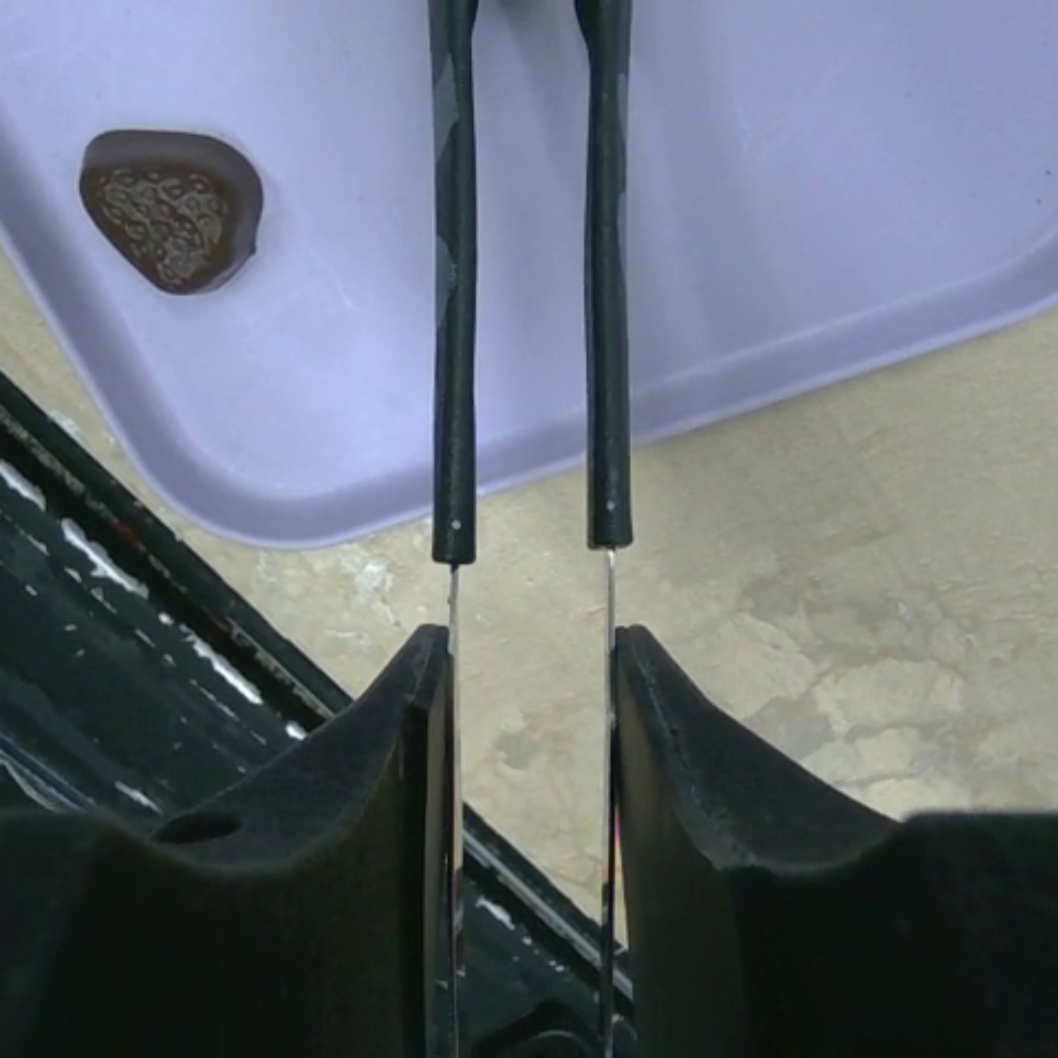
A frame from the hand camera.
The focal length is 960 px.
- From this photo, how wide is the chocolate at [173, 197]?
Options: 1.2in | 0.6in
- 1.2in
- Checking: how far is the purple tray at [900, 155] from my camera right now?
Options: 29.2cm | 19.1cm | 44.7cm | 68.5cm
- 19.1cm
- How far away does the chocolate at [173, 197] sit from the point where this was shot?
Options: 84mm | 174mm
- 174mm
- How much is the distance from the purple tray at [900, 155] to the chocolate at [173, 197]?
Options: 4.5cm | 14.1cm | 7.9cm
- 14.1cm
